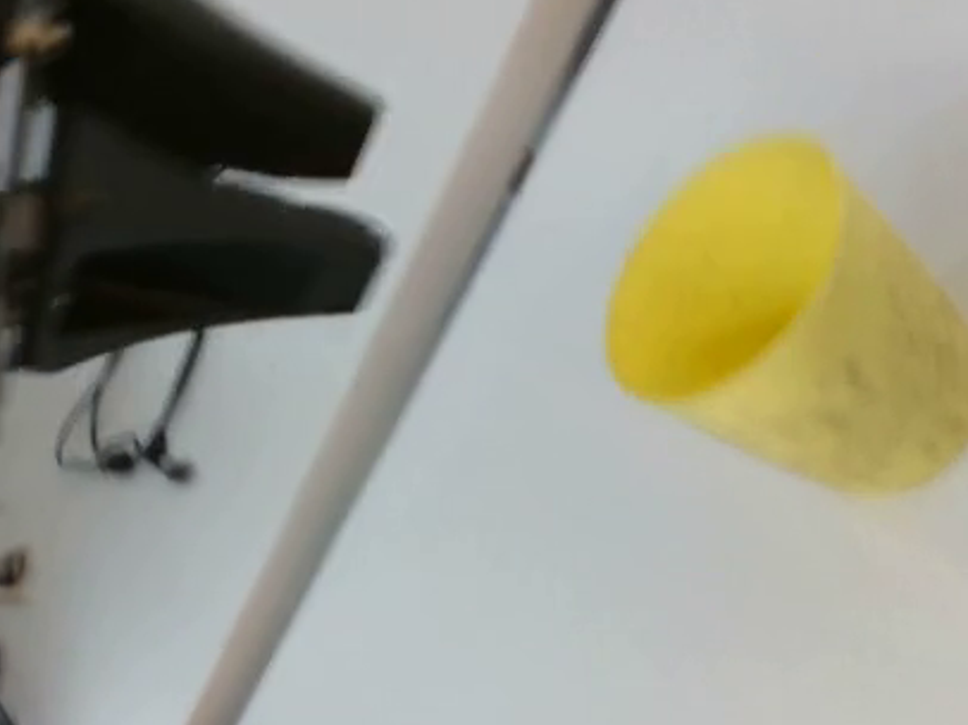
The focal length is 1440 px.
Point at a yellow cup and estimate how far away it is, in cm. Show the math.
Position in the image: (854, 380)
Opposite edges: (667, 201), (908, 484)
Size in pixels = √((908 − 667)² + (484 − 201)²) = 372 px
Real size ≈ 10.5 cm
Depth = focal length × real size / size in pixels = 1440 × 10.5 / 372 = 40.6 cm
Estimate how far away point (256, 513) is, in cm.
73.9
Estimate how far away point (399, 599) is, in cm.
60.1
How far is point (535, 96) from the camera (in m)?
0.716
